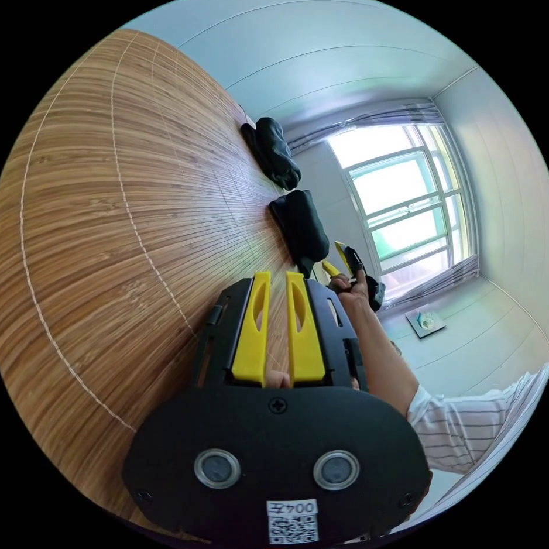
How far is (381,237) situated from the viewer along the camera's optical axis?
2.056 meters

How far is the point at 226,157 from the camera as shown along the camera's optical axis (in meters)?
0.247

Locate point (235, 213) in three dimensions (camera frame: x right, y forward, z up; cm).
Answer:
(-5.3, 21.2, 8.2)

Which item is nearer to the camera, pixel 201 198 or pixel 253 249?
pixel 201 198

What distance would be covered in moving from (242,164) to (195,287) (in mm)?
319

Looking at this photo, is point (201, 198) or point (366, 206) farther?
point (366, 206)

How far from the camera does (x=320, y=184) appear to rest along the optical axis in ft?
6.474

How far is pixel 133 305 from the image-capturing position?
6.7 centimetres

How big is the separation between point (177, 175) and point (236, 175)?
6.35 inches

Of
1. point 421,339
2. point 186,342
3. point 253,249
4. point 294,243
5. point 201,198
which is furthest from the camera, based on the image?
point 421,339

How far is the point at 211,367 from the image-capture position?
2.41 inches

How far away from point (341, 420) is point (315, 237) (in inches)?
15.37

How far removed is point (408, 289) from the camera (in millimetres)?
2098

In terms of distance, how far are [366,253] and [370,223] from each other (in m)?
0.420

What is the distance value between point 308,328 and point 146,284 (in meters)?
0.093

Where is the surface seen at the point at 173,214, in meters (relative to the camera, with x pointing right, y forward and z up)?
(-0.080, 0.112, 0.047)

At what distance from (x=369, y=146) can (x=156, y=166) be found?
8.915ft

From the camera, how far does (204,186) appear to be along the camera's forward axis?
16.2cm

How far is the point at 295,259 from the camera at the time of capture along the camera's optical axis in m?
0.407

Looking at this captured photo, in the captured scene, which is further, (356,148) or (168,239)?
(356,148)

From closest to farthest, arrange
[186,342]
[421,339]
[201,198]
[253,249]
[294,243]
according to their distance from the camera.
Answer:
[186,342] < [201,198] < [253,249] < [294,243] < [421,339]

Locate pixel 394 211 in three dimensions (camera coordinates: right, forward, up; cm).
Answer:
(168.1, 187.0, 89.6)

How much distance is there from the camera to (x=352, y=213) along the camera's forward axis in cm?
199.3
